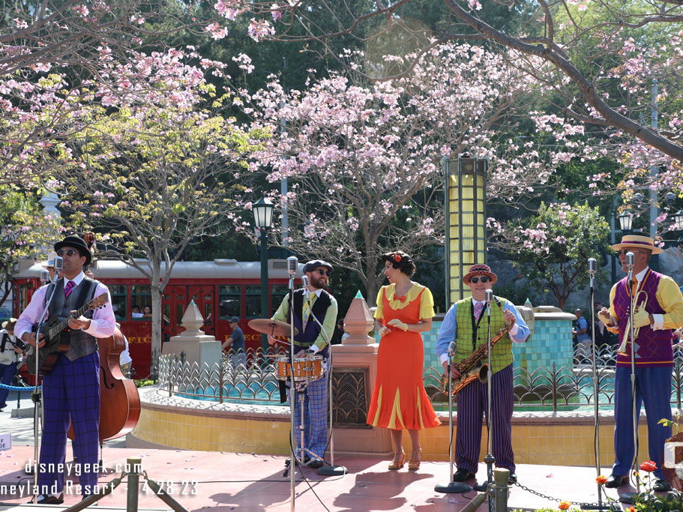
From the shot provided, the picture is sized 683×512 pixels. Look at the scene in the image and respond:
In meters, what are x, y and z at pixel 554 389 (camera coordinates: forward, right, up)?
(9.10, 2.46, -1.54)

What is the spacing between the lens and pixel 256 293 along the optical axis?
23.8 meters

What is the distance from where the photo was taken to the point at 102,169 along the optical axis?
20.4 m

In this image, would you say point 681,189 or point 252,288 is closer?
point 681,189

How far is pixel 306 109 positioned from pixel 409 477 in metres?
13.8

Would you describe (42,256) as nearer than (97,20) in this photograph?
No

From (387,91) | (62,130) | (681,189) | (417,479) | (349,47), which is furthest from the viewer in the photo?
(349,47)

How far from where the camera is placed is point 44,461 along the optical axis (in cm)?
628

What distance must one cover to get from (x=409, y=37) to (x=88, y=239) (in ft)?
56.0

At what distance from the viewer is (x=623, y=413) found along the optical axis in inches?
258

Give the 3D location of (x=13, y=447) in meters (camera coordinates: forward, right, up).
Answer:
(9.90, -4.08, -2.38)

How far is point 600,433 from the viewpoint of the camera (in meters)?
8.94

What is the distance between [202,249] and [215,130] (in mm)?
13314

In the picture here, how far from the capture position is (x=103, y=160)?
2041 centimetres

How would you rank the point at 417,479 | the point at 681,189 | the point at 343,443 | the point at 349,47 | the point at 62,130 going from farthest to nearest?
the point at 349,47 → the point at 681,189 → the point at 62,130 → the point at 343,443 → the point at 417,479

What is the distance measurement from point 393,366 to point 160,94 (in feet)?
15.4

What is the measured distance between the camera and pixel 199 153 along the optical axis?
65.6ft

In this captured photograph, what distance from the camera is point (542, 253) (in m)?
29.5

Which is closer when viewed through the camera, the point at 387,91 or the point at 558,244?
the point at 387,91

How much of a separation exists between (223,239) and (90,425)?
2611cm

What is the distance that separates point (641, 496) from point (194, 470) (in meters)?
4.46

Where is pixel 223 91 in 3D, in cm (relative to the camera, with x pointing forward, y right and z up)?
(3259, -484, 675)

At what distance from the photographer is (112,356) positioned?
720 centimetres
